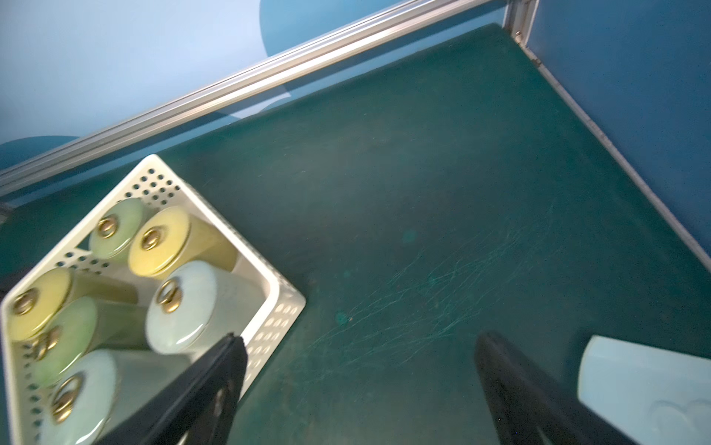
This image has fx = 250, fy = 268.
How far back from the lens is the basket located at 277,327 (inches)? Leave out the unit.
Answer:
10.3
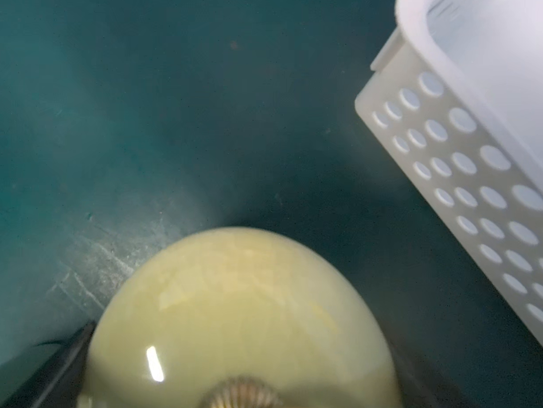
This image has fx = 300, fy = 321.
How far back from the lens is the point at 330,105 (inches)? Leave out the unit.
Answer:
6.9
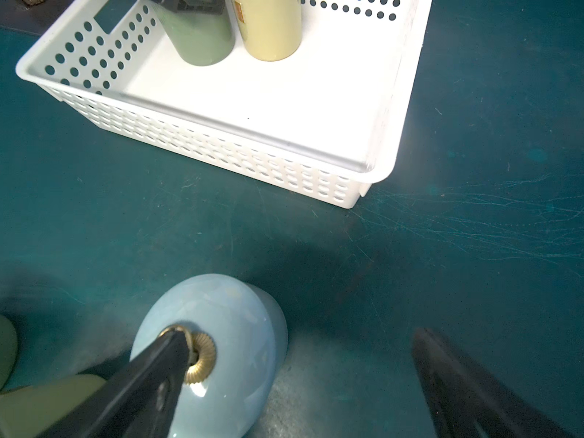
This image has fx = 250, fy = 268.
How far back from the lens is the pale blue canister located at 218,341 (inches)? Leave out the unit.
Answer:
5.3
